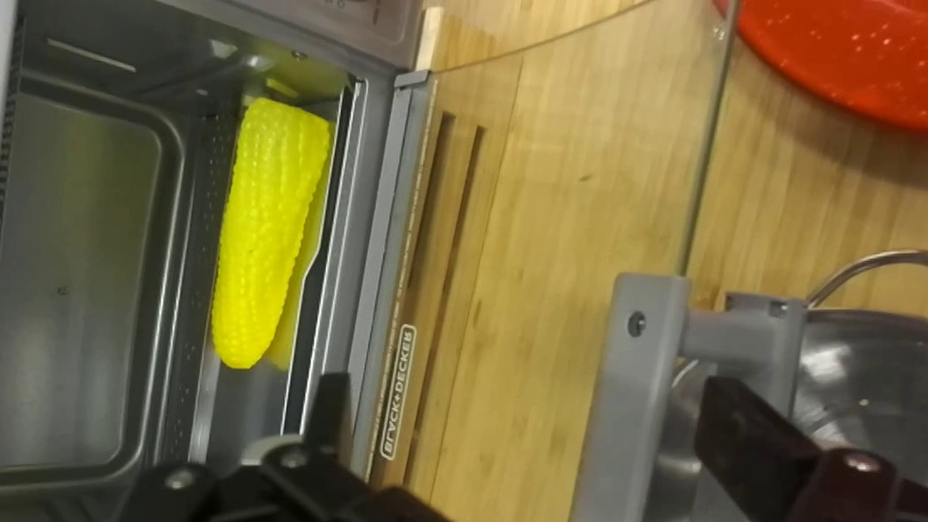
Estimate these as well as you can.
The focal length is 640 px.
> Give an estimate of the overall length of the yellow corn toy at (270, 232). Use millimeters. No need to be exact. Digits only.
157
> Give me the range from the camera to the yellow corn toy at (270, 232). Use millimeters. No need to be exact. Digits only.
360
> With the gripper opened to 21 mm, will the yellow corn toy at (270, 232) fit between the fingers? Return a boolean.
false
